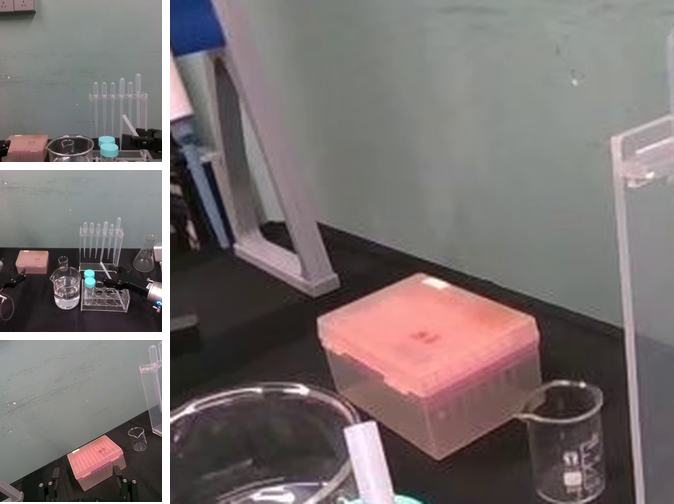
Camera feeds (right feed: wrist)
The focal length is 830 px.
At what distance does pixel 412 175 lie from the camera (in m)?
1.22

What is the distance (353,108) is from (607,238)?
0.52 metres

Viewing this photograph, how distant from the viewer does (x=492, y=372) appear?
0.45m

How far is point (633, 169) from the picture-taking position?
10.91 inches

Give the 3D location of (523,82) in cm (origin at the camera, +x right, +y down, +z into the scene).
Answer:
(11.5, -19.0, 95.2)

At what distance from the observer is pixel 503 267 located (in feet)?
3.65

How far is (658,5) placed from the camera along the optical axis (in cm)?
76.4

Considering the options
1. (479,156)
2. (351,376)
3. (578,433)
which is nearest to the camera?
(578,433)

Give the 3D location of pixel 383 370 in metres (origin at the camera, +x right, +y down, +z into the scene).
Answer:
(-0.021, 0.066, 0.455)

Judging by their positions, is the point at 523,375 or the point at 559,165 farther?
the point at 559,165

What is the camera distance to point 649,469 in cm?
32.6

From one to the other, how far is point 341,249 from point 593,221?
311mm

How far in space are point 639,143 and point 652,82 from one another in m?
0.55

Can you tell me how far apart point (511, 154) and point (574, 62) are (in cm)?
16.9

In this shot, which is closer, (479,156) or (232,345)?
(232,345)

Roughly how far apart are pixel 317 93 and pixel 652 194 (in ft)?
3.74

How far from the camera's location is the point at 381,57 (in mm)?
1177

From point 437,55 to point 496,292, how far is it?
517mm

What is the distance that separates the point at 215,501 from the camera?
304 mm

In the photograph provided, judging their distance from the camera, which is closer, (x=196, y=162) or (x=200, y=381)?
(x=200, y=381)

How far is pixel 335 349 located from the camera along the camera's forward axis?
49.8cm

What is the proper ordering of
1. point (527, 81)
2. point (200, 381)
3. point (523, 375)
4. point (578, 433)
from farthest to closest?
point (527, 81), point (200, 381), point (523, 375), point (578, 433)

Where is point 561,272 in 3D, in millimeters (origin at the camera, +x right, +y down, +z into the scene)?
(171, 26, 1014)
